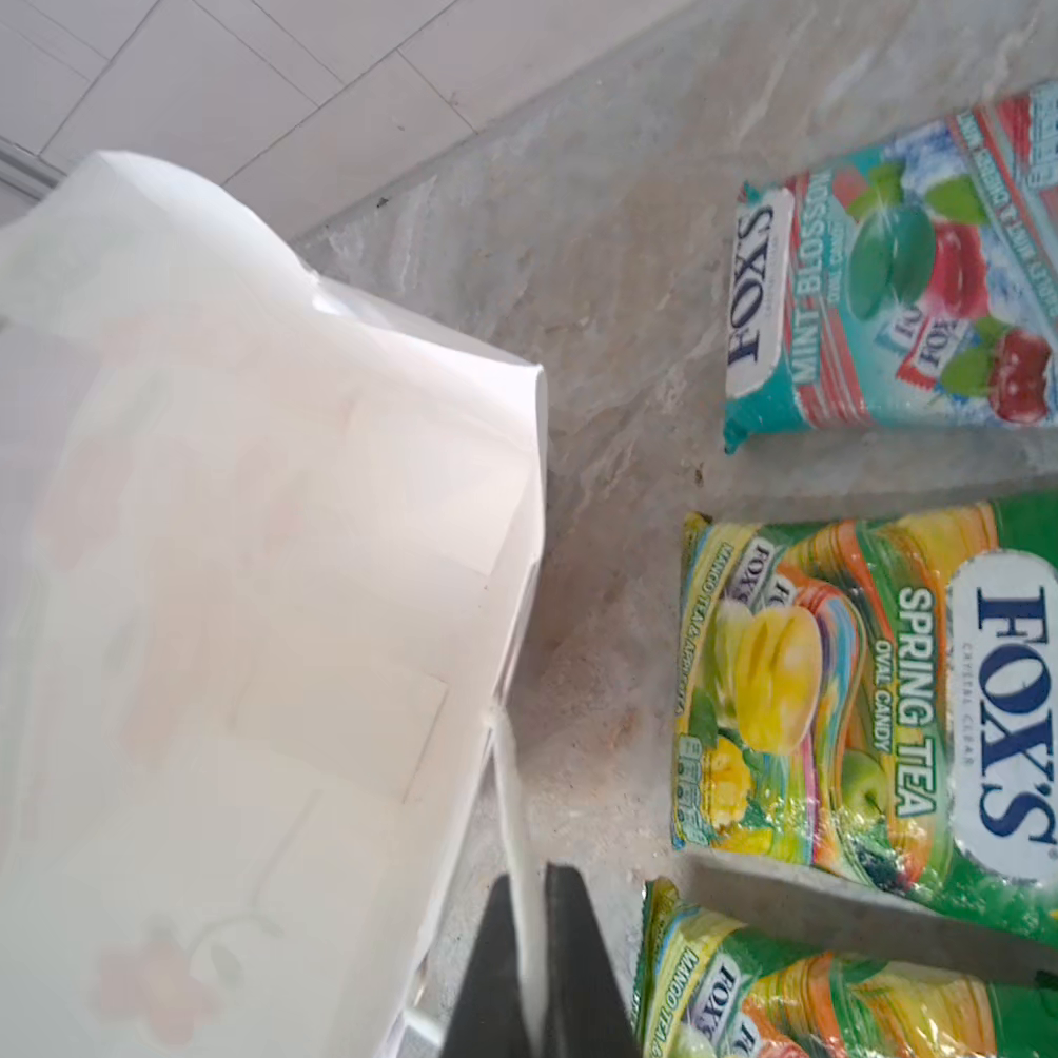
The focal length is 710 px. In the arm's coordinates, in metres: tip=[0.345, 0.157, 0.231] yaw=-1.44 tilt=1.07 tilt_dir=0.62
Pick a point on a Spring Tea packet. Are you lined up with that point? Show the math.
Spring Tea packet: pixel (927, 739)
Spot straight below the gripper: (913, 872)
Offset right in the picture: about 0.013 m
Offset up in the picture: about 0.038 m
Picture right, in the arm's axes = (cos(yaw), sin(yaw)) = (cos(-1.44), sin(-1.44)) = (0.130, -0.991)
Picture up, in the arm's axes = (-sin(yaw), cos(yaw)) = (0.991, 0.130)
Move = offset right * picture right + offset up * picture up = 0.013 * (0.130, -0.991) + 0.038 * (0.991, 0.130) = (0.039, -0.008) m
Goal = tip + move = (0.345, 0.157) + (0.039, -0.008) = (0.384, 0.149) m
Length of the move = sqrt(0.039^2 + (-0.008)^2) = 0.040 m
Lined up (within 0.02 m)? 0.040 >= 0.02, so no
